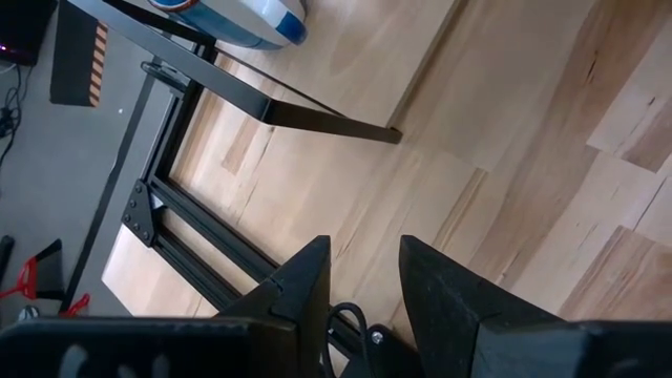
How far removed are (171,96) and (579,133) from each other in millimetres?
398

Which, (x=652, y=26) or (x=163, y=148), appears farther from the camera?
(x=163, y=148)

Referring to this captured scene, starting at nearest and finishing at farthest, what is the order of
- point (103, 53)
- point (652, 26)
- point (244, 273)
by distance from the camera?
point (652, 26)
point (244, 273)
point (103, 53)

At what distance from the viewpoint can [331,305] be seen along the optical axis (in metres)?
0.319

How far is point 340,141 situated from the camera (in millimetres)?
318

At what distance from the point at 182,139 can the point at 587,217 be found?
406mm

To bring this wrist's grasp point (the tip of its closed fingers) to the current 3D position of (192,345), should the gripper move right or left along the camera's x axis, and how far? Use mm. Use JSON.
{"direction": "left", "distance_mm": 25}

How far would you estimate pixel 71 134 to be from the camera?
1.962 meters

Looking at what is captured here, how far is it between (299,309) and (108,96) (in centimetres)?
221.1

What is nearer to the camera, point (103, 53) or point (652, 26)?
point (652, 26)

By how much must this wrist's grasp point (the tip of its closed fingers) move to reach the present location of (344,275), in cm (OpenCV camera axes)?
(-0.4, 5.8, 20.4)

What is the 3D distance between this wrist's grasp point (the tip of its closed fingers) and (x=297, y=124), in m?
0.076

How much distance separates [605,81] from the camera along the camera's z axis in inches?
9.21

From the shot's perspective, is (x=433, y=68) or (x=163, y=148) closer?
(x=433, y=68)

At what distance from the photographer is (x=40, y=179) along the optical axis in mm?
2101

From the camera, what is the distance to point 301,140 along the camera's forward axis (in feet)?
1.100

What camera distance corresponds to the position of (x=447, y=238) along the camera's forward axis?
276 mm

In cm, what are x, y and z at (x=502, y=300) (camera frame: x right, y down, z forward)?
(3.1, 2.1, 6.5)

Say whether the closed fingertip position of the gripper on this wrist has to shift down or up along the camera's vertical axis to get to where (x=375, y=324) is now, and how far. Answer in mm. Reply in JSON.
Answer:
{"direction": "down", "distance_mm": 91}

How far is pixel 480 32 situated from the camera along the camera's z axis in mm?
269

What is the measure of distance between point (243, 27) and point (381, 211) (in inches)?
7.07

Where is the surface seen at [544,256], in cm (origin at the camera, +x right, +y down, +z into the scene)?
(15.1, 4.7, 24.7)

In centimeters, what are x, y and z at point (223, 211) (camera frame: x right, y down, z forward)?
(-12.8, 2.1, 37.7)

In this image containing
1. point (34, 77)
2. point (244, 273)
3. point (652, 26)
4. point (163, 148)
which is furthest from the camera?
point (34, 77)

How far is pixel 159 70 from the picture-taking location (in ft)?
1.255

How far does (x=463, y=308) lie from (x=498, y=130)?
23.2 centimetres

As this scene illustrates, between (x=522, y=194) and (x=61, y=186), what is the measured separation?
2.492m
